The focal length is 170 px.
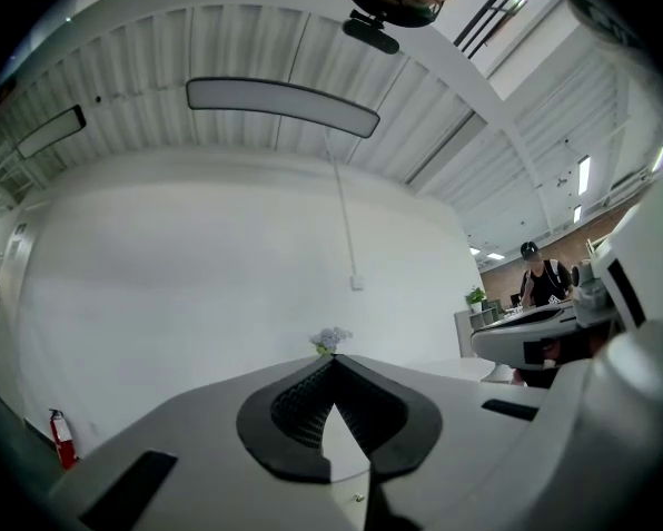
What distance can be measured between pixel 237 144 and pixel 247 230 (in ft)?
3.367

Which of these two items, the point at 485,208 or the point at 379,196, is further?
the point at 485,208

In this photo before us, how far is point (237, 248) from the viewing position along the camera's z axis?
0.931 metres

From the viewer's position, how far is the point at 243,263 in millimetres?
909

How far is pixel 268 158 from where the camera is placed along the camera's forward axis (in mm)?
1320

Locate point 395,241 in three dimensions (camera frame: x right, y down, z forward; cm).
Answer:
(56.7, -21.9, 142.4)

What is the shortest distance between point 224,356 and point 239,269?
472 millimetres

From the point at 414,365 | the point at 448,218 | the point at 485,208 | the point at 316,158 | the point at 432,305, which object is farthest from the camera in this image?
the point at 485,208

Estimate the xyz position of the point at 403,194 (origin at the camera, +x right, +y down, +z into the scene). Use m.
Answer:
(0.848, -0.851, 1.816)

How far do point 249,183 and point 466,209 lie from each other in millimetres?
3332

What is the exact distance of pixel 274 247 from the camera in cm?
101.6

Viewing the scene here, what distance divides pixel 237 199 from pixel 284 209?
1.126 feet

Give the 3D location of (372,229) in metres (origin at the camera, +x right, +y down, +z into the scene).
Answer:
(0.341, -0.301, 1.371)

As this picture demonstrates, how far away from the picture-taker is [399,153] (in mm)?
1532

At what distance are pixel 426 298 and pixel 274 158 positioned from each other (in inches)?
71.97

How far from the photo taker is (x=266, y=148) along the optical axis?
53.74 inches

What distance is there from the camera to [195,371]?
1.994ft

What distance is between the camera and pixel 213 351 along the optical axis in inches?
26.83

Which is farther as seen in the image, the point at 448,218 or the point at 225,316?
the point at 448,218

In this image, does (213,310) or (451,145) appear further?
(451,145)

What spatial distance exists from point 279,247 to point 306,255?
0.176m

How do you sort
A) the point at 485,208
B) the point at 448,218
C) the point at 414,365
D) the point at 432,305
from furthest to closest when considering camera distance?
the point at 485,208, the point at 448,218, the point at 432,305, the point at 414,365

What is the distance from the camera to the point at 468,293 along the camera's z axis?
61.99 inches
